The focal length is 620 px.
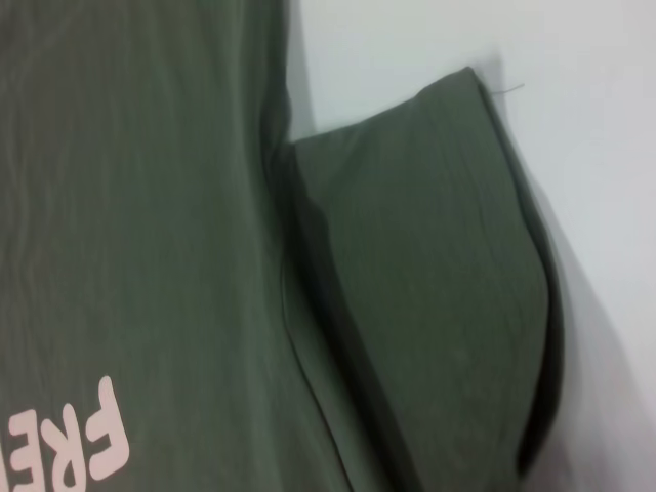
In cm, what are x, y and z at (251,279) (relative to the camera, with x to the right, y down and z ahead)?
(-3.4, 1.3, 25.8)

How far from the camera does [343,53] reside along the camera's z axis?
0.826 feet

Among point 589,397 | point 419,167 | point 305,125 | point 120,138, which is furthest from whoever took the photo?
point 120,138

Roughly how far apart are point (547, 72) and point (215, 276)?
0.161m

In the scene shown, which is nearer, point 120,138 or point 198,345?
point 198,345

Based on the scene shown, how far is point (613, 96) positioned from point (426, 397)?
113 mm

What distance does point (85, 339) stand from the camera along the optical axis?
33.8 cm

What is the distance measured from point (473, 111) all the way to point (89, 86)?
24.3 centimetres

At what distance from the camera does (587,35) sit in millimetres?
195

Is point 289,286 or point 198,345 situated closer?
point 289,286

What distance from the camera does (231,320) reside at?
0.268m

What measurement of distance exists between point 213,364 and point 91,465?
10.7cm

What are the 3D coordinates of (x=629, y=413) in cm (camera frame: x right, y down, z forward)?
(8.4, 4.7, 17.8)

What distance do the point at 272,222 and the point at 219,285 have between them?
0.156 feet

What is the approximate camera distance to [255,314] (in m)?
0.255

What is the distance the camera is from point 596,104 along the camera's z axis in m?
0.191

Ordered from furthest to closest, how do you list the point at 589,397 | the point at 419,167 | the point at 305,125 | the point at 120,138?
the point at 120,138, the point at 305,125, the point at 419,167, the point at 589,397

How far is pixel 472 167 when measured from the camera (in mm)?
211

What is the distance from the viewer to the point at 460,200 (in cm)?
21.3

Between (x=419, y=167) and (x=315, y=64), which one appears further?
(x=315, y=64)

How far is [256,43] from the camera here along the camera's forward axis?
0.280 metres

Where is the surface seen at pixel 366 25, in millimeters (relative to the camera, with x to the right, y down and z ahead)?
(13, -88, 246)

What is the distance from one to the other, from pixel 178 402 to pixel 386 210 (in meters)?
0.137
